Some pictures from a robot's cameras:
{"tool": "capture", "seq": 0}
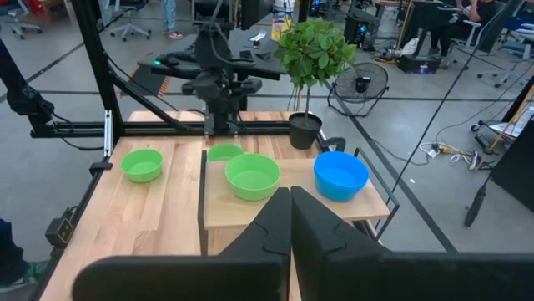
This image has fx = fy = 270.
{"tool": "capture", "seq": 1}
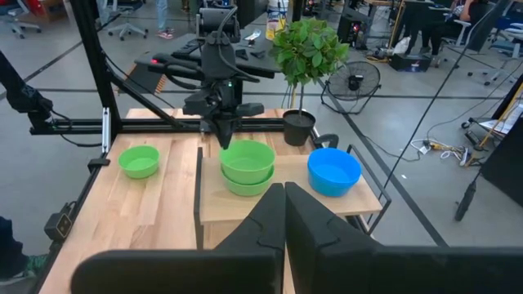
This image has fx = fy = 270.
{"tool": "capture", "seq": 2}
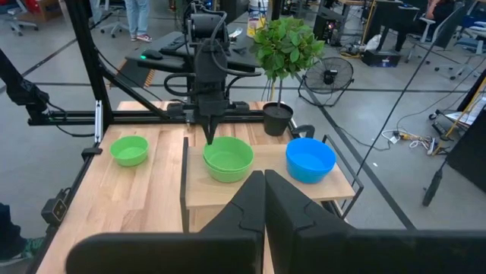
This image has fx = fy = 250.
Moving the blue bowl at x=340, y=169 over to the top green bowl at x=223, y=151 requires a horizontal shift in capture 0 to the left.
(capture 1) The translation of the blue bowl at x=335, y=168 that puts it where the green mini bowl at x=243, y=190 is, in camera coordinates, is 213 mm to the left, 40 mm down and 73 mm back.
